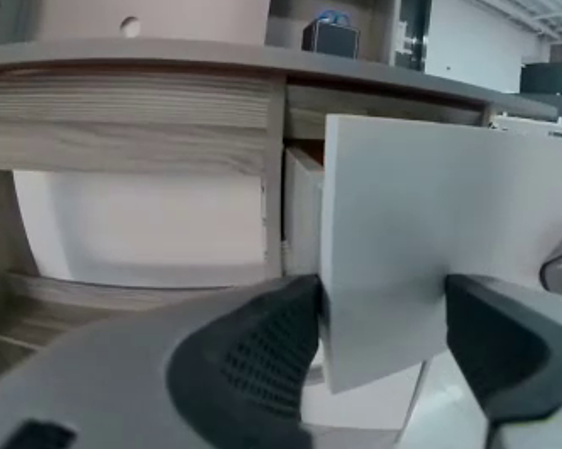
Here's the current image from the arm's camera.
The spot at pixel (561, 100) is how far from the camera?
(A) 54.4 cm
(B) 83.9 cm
B

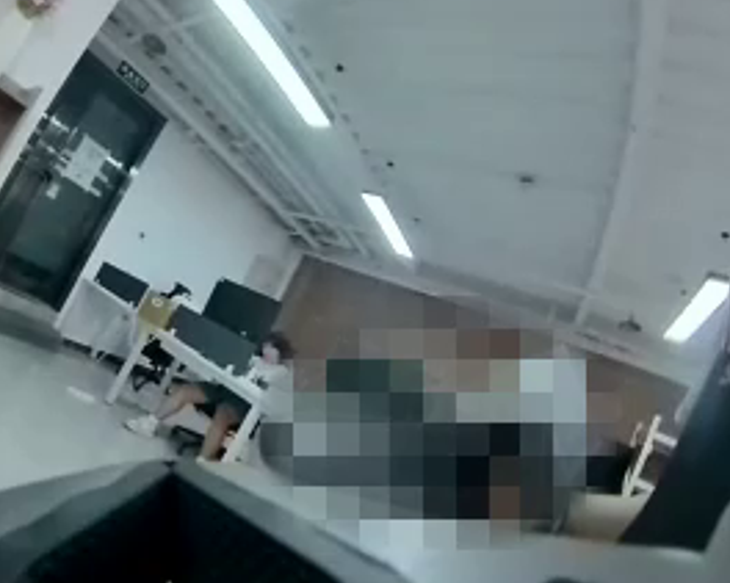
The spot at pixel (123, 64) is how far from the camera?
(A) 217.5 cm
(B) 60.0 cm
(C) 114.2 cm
A

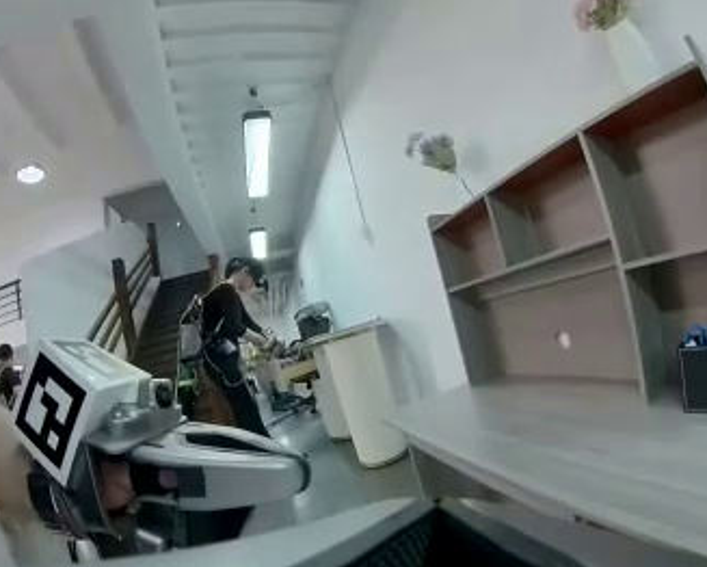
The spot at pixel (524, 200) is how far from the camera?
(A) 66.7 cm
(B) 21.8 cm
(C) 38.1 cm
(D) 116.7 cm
A

